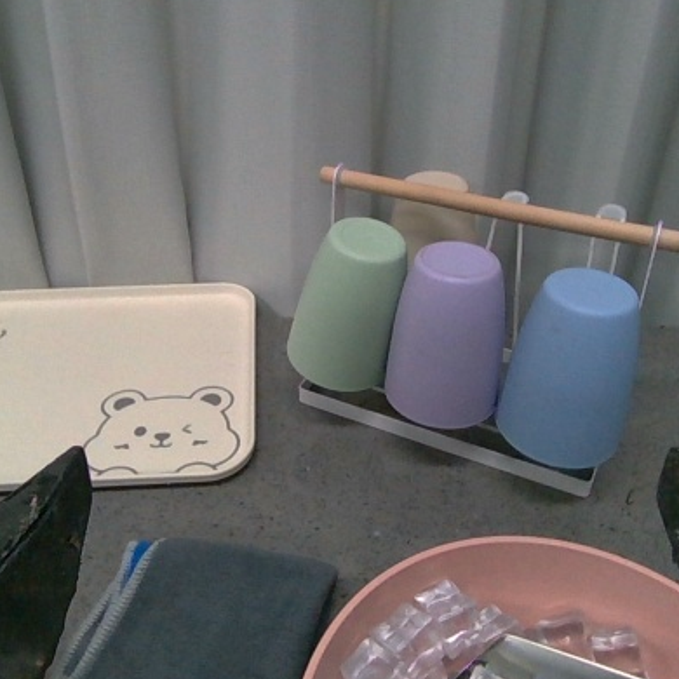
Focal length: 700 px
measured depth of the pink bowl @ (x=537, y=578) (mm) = 320
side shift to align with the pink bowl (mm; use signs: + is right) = 100
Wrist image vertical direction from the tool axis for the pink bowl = down
